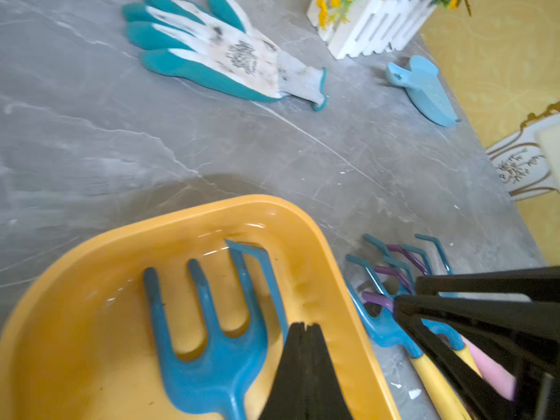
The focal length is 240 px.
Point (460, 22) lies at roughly 49.3 centimeters from the camera.
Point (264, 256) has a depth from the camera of 20.6 centimeters.
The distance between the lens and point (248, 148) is 25.4 centimeters.
